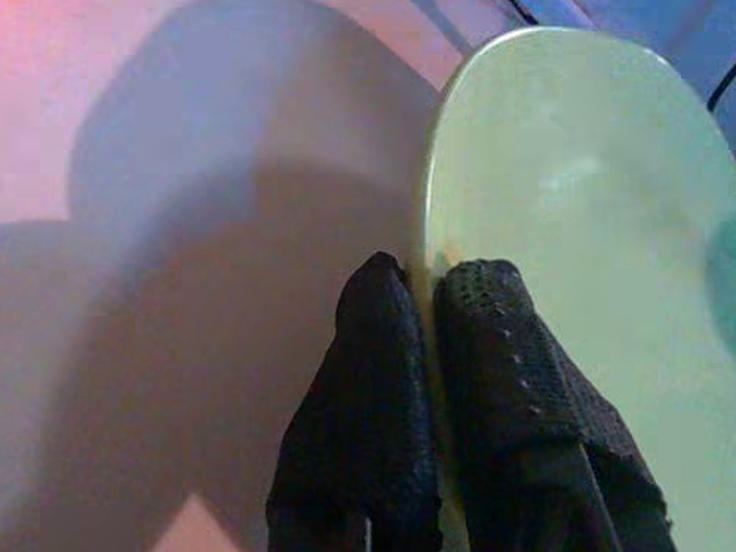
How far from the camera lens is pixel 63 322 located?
10.1 centimetres

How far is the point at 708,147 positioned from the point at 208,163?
0.599 feet

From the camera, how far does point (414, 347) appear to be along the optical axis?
72 millimetres

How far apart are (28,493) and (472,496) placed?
62 millimetres

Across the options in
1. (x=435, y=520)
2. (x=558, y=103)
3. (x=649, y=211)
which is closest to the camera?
(x=435, y=520)

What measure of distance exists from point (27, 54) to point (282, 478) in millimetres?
109

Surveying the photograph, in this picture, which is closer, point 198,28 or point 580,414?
point 580,414

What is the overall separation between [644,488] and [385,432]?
1.07 inches

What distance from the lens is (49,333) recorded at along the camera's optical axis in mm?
98

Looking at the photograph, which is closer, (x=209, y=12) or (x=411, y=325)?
(x=411, y=325)

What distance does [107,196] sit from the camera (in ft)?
0.39

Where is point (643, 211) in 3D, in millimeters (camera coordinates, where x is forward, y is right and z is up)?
(199, 92, 21)

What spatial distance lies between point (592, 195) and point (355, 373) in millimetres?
136

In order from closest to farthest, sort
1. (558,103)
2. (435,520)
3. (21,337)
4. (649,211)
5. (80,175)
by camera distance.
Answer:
(435,520) → (21,337) → (80,175) → (558,103) → (649,211)

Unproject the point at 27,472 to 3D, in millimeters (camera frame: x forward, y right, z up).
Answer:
(87, -48, -28)

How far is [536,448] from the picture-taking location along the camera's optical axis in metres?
0.06

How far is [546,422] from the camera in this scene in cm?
6.3

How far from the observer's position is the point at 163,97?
143 millimetres

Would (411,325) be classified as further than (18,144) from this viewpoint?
No

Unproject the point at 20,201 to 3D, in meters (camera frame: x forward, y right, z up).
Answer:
(0.106, -0.061, 0.013)

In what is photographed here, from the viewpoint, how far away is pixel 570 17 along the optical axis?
0.48 metres

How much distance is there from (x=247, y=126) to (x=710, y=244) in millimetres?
170

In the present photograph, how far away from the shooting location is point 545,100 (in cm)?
15.5
